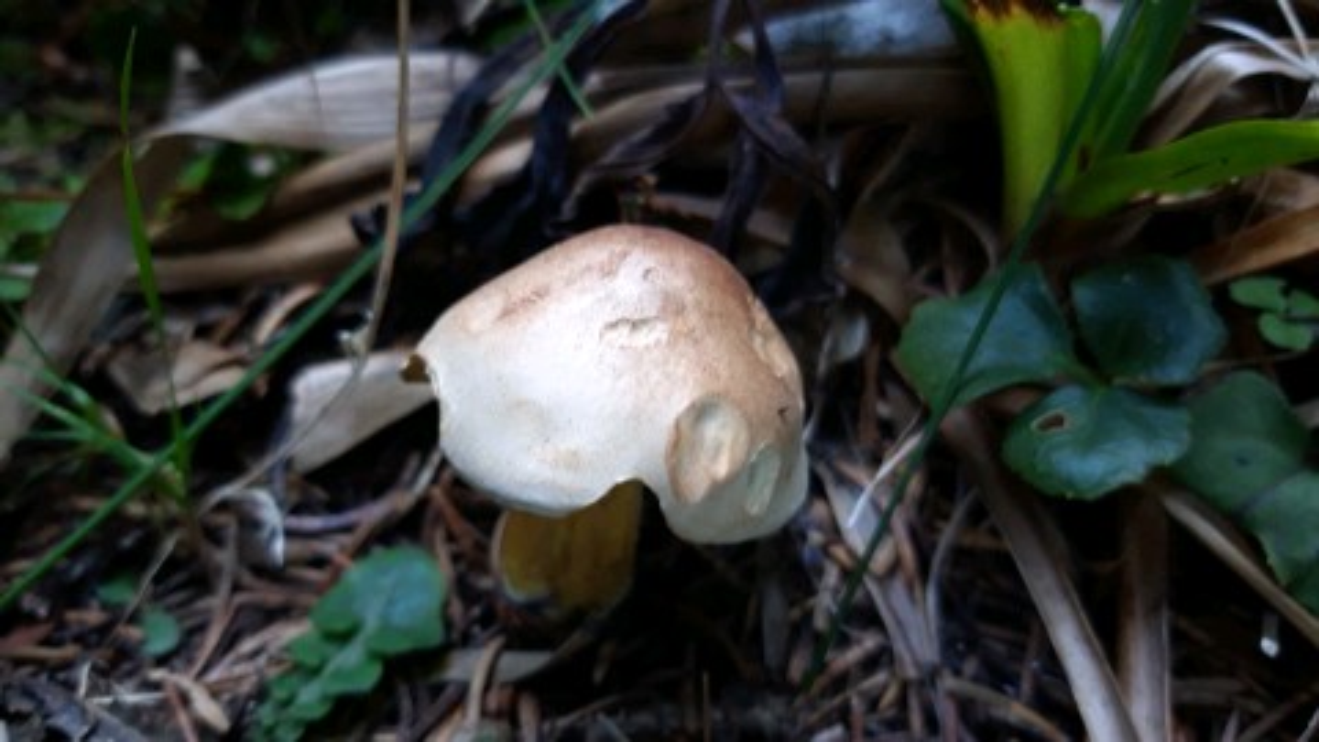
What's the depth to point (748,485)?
31cm.
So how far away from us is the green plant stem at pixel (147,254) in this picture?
34cm.
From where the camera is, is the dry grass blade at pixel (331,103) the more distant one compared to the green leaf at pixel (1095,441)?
Yes.
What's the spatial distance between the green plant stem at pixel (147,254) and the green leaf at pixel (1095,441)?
19cm.
